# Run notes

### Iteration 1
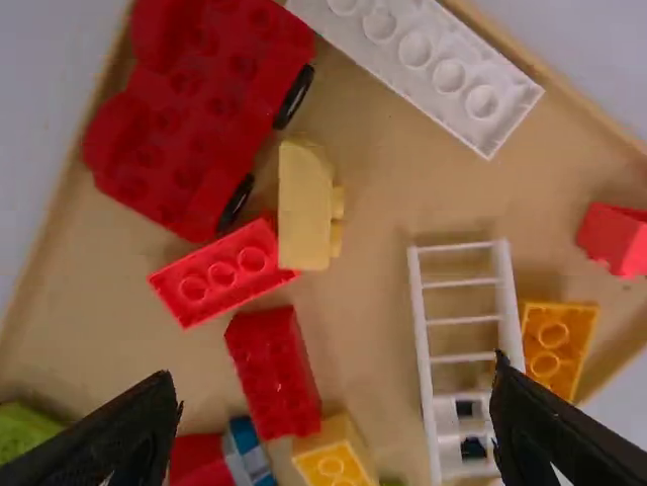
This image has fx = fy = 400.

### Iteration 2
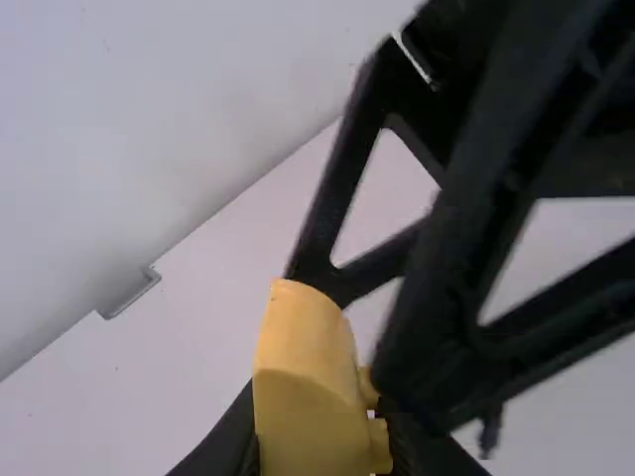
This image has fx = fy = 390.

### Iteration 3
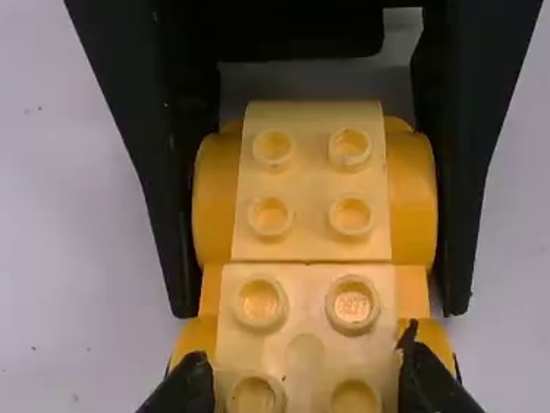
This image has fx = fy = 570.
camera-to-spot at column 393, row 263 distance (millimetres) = 118
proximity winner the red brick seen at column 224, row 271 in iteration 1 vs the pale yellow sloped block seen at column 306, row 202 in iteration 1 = pale yellow sloped block
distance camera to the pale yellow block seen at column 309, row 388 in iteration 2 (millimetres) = 63
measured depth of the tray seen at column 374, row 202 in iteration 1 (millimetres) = 181
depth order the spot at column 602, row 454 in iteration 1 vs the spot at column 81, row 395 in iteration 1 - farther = spot at column 81, row 395 in iteration 1
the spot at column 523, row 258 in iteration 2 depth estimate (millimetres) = 343
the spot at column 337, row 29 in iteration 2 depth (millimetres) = 559
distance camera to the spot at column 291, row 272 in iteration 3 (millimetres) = 109
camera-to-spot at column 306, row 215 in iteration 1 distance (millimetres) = 151
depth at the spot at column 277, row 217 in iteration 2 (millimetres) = 451
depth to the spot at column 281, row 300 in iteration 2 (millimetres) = 79
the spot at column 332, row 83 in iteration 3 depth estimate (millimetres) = 181
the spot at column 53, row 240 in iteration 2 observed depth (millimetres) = 365
